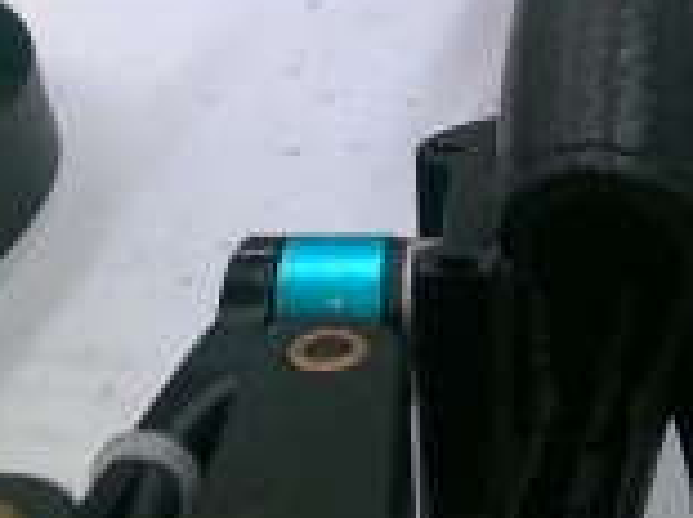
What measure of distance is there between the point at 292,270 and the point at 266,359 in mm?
18

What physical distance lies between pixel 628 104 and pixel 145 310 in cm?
17.5

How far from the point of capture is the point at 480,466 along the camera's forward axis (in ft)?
0.274

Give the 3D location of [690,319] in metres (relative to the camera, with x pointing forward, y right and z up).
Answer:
(0.081, 0.030, -0.005)

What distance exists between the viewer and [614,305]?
85 millimetres

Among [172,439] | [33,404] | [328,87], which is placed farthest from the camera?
[328,87]

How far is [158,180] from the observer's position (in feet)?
0.906

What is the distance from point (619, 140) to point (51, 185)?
22.3 centimetres

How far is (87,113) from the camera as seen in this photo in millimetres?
305

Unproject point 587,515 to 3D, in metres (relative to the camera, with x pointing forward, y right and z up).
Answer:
(0.091, 0.023, -0.024)

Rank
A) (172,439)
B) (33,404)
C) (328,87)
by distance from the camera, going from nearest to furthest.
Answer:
(172,439)
(33,404)
(328,87)

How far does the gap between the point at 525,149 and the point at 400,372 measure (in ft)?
0.076

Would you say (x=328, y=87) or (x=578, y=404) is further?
(x=328, y=87)

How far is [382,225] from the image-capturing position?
0.255m

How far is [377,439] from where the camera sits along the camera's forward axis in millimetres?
65

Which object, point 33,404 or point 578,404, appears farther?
point 33,404

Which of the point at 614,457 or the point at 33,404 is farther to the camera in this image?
the point at 33,404

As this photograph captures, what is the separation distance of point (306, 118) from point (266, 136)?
14mm

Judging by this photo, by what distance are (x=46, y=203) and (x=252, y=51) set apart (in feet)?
0.296

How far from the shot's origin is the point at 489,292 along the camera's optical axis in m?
0.078

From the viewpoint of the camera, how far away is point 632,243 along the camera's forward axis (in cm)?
8.3

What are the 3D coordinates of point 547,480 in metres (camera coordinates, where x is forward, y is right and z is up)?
(0.090, 0.019, -0.021)

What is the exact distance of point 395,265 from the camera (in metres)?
0.091
